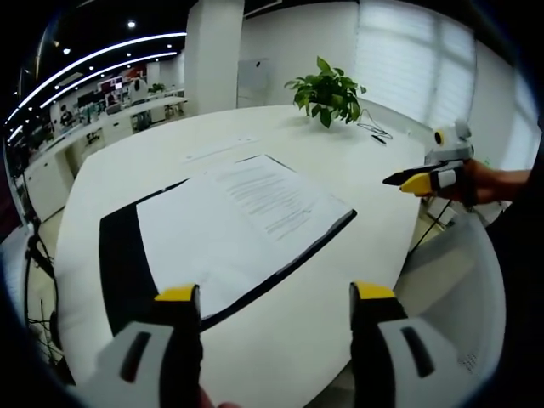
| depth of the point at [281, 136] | 67.9 cm. |
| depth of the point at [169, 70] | 455.0 cm. |
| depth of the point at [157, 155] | 50.0 cm. |
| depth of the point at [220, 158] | 49.6 cm. |
